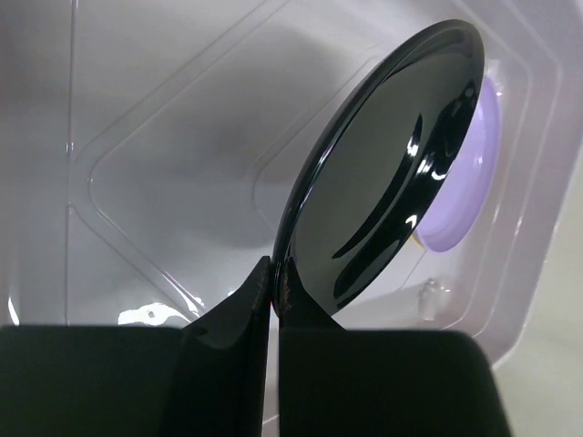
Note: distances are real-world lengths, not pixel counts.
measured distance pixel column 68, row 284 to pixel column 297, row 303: 15 centimetres.
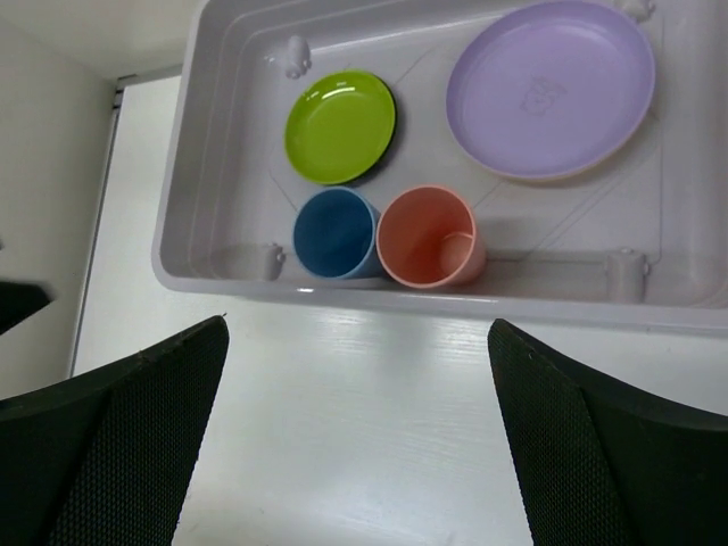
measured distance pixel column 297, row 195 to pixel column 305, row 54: 20 centimetres.
